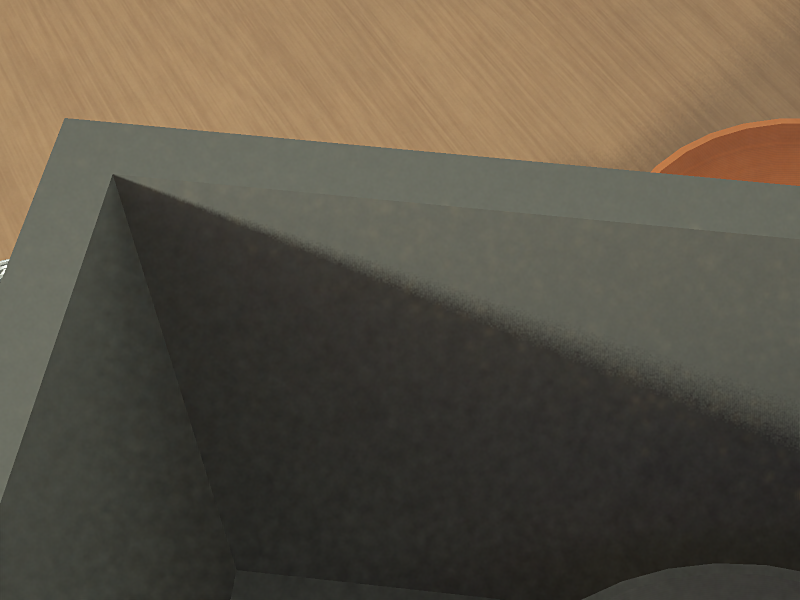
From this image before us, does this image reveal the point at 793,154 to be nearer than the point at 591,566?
No

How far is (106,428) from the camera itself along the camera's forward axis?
8.36 inches

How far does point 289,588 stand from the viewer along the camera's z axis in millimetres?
377

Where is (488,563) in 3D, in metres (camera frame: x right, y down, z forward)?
(0.029, 0.087, 0.348)

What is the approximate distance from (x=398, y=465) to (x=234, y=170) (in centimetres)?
12.0

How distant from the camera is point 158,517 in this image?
26.1 cm

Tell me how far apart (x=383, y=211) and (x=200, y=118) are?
0.33 metres

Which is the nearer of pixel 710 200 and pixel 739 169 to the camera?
pixel 710 200

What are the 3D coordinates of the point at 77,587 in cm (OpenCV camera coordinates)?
(-6.3, 5.6, 20.4)

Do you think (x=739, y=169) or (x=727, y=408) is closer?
(x=727, y=408)

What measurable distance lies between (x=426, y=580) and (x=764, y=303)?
19.4 centimetres

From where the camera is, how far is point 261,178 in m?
0.20

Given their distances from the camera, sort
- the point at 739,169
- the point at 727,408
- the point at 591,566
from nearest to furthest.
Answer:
the point at 727,408 < the point at 591,566 < the point at 739,169

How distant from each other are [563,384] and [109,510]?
0.11m

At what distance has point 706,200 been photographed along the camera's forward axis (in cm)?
20.0

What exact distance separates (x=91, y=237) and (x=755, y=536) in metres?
0.21

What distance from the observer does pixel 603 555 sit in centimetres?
33.2

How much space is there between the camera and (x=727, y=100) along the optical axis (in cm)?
52.2

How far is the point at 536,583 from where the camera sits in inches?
14.14

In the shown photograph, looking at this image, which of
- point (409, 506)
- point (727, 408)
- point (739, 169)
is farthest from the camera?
point (739, 169)

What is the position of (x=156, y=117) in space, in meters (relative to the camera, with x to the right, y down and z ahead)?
(-0.118, -0.088, 0.508)

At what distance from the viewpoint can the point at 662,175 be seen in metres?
0.20

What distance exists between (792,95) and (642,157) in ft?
0.30
